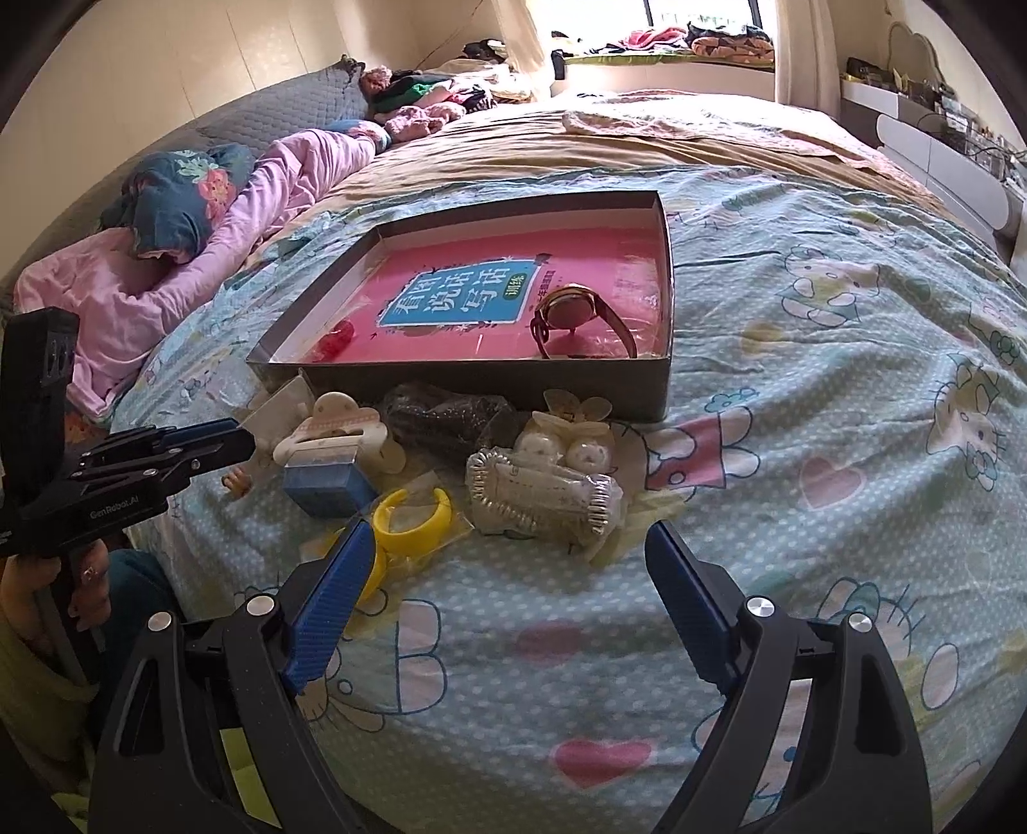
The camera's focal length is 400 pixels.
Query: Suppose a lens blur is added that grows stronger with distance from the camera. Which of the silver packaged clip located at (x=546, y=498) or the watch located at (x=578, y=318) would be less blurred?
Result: The silver packaged clip.
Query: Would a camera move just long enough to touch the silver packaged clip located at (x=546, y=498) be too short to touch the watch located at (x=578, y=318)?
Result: Yes.
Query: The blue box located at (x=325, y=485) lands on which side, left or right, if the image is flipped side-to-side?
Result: Right.
